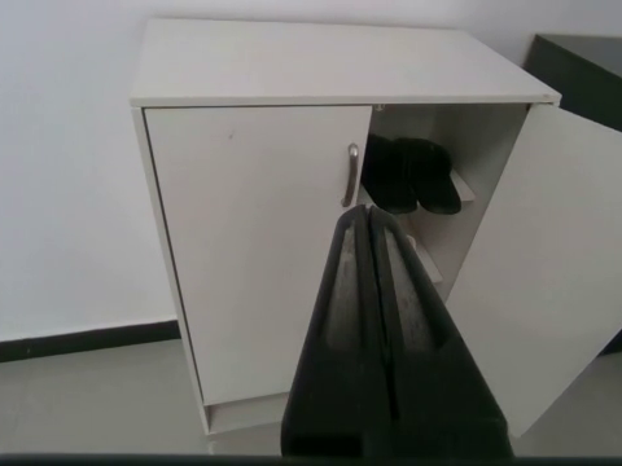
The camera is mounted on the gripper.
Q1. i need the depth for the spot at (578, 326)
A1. 633 mm

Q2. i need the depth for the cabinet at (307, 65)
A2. 530 mm

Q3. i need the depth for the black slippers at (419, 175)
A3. 736 mm

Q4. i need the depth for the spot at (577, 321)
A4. 631 mm

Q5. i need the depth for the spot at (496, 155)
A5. 660 mm

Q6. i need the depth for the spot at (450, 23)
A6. 731 mm

